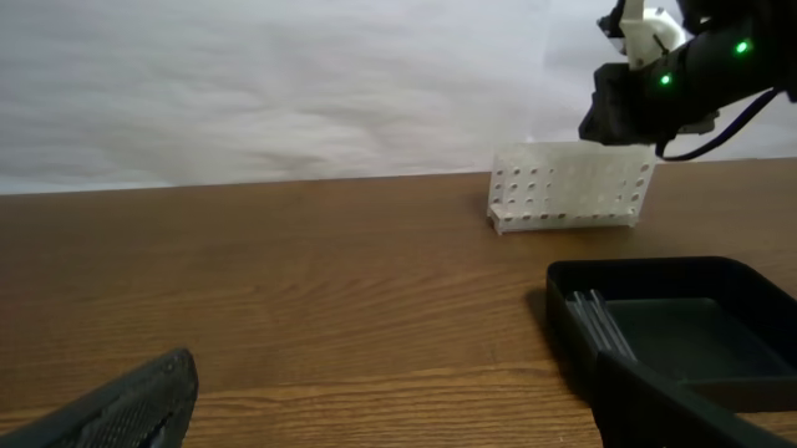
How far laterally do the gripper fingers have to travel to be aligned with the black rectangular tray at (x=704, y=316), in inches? It comes to 10.5 in right.
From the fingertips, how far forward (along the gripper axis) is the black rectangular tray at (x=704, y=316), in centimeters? 22.9 cm or so.
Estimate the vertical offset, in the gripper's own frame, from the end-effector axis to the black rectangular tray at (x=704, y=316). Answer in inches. It's 6.2 in down.
